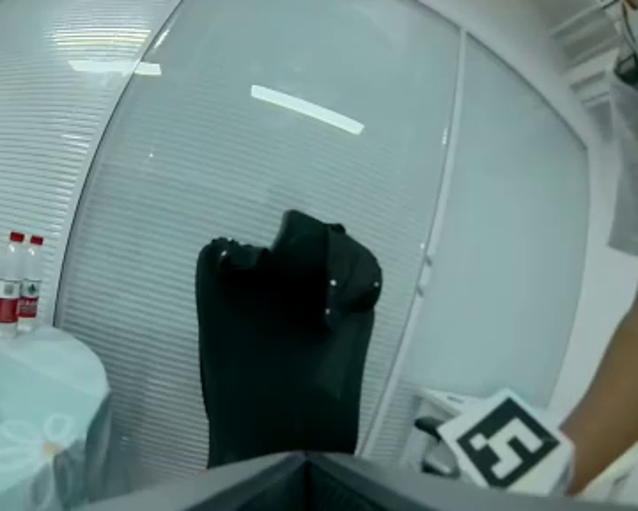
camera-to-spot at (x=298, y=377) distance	526mm
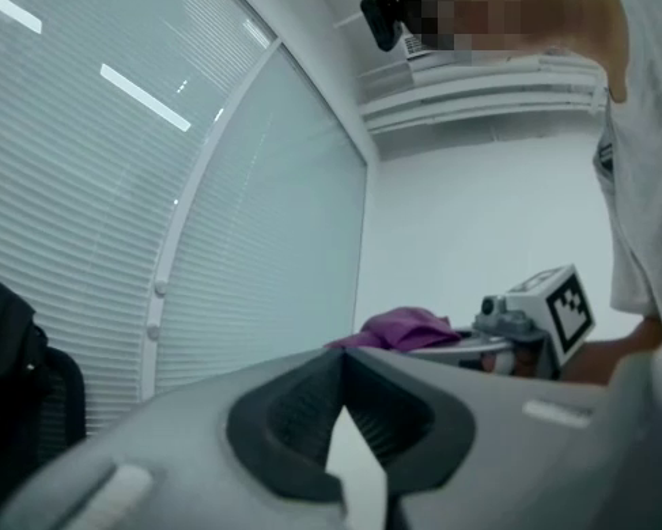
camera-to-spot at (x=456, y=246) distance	1198mm
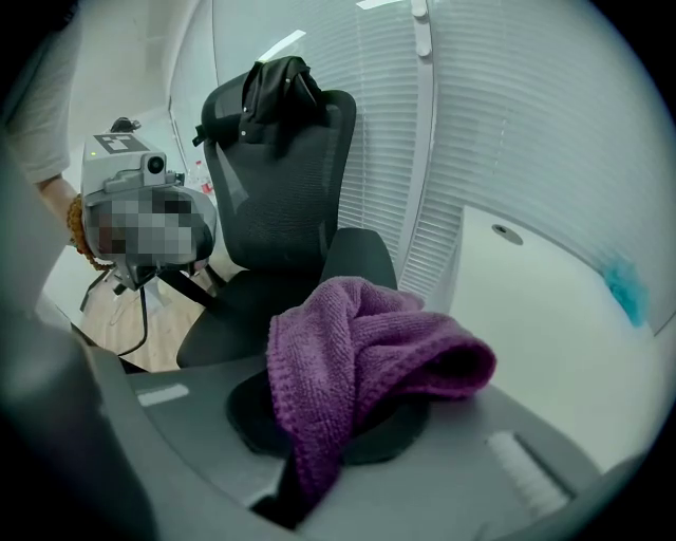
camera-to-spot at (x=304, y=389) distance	51mm
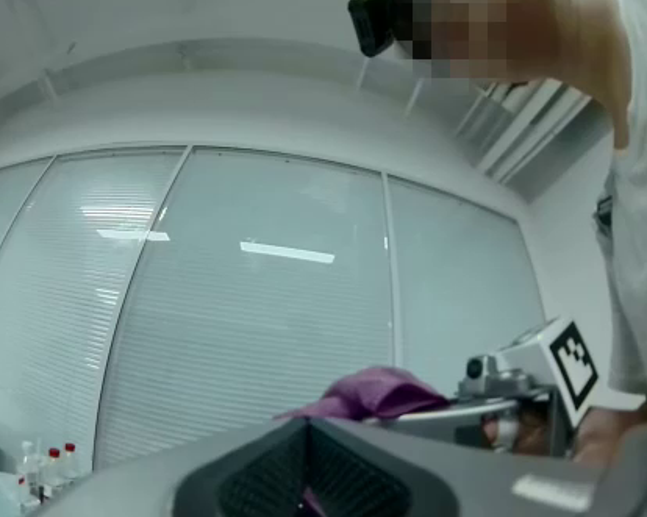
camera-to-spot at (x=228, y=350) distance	758mm
